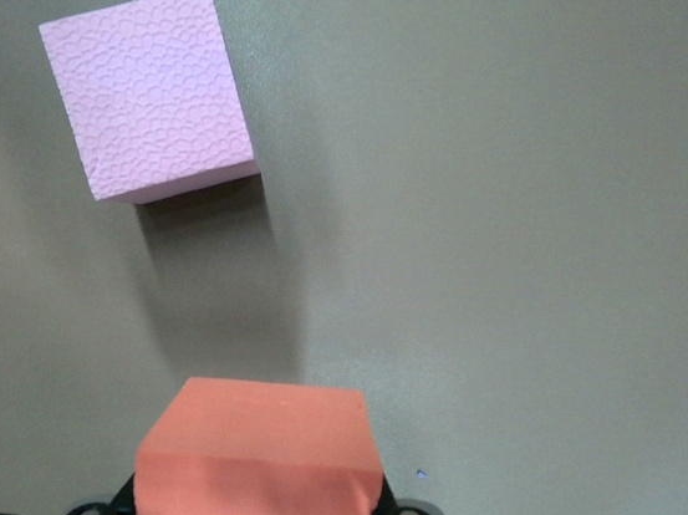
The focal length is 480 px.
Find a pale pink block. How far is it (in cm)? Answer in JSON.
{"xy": [146, 98], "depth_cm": 16.5}
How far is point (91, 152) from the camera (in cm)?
16.7
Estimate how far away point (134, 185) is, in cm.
17.0
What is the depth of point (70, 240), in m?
0.233
